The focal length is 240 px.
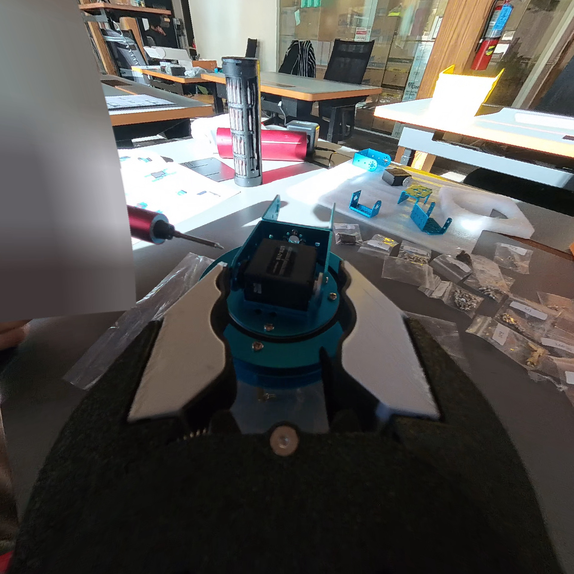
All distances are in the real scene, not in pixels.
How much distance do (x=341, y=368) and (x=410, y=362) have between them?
21mm

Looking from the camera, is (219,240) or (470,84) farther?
(470,84)

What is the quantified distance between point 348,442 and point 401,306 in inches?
9.44

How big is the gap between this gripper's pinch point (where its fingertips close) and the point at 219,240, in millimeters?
213

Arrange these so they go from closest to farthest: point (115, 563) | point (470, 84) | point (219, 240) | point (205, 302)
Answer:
point (115, 563) → point (205, 302) → point (219, 240) → point (470, 84)

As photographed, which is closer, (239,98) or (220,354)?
(220,354)

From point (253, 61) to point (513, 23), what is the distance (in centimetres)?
445.7

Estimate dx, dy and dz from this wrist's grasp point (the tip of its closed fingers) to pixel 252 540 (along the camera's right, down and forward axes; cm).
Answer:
(-0.5, 5.6, -11.3)

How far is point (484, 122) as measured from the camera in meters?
0.983

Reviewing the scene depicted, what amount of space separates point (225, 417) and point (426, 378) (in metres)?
0.056

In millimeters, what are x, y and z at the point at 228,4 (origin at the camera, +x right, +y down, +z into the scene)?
(-1094, -5308, 4531)

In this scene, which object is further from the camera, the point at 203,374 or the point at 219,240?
the point at 219,240

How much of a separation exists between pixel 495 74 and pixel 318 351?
1487mm

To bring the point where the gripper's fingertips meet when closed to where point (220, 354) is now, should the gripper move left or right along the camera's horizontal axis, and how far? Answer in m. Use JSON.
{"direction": "left", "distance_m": 0.020}

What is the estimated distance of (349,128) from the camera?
215.9 centimetres

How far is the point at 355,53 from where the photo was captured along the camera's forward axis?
6.492 ft

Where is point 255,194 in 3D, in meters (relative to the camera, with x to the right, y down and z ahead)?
(-0.058, -0.171, 0.444)

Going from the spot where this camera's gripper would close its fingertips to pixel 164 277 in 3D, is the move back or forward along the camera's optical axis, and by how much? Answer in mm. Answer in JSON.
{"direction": "forward", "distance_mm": 128}

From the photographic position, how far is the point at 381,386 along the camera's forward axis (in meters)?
0.067

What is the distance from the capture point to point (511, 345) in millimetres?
227

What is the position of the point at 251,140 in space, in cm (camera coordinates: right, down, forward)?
(-6.2, -25.3, 41.5)

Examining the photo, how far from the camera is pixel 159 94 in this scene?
1.139 metres

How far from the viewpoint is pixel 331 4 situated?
349.9 centimetres

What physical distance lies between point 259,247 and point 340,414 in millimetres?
120

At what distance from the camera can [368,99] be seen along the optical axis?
12.110ft

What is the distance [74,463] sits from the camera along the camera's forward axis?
52mm

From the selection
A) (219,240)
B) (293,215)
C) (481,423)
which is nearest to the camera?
(481,423)
